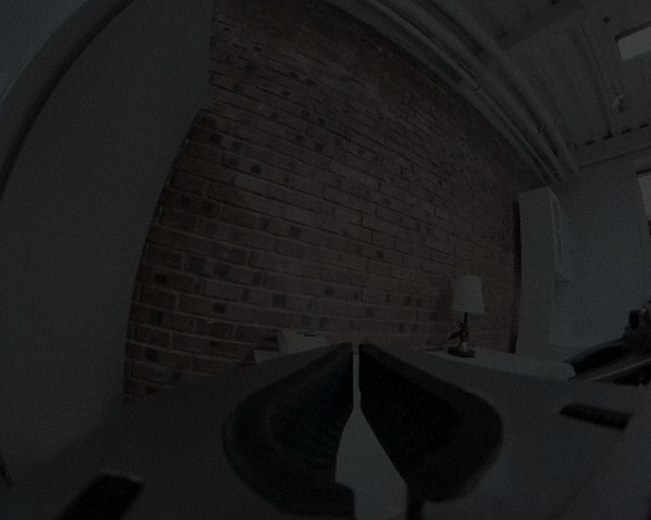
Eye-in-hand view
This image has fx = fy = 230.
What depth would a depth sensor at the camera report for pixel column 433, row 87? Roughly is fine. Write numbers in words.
One thousand one hundred twenty-two millimetres
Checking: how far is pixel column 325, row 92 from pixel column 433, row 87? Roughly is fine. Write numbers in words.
Eight hundred sixty-three millimetres
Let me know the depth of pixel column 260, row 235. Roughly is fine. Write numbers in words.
Seven hundred fifteen millimetres
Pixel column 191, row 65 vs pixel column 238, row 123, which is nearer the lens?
Pixel column 191, row 65
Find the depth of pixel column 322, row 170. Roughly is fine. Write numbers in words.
Eight hundred four millimetres
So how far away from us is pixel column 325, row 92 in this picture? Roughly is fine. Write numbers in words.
Eight hundred fourteen millimetres
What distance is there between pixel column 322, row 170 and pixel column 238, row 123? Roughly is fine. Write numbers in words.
Three hundred forty-three millimetres
